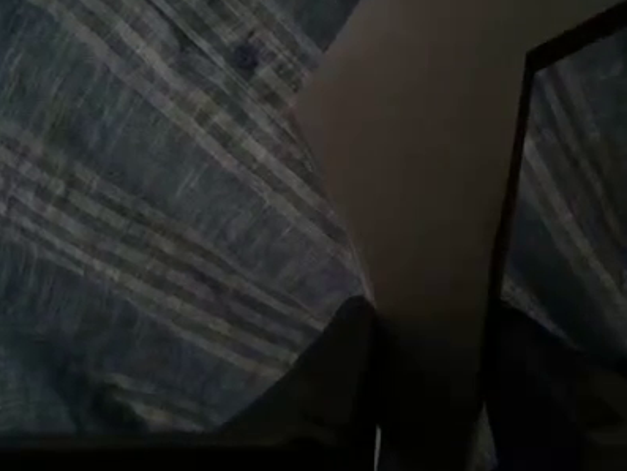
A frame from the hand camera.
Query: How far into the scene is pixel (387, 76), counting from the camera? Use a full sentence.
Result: In camera coordinates, pixel (387, 76) has a depth of 0.088 meters.
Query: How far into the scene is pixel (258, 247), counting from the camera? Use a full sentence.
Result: In camera coordinates, pixel (258, 247) has a depth of 0.331 meters.
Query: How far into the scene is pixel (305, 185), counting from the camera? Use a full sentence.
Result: In camera coordinates, pixel (305, 185) has a depth of 0.315 meters.
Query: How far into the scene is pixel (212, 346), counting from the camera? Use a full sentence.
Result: In camera coordinates, pixel (212, 346) has a depth of 0.364 meters.
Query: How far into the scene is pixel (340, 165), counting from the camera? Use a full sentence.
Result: In camera coordinates, pixel (340, 165) has a depth of 0.094 meters.
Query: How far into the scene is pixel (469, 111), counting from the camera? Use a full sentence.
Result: In camera coordinates, pixel (469, 111) has a depth of 0.082 meters.
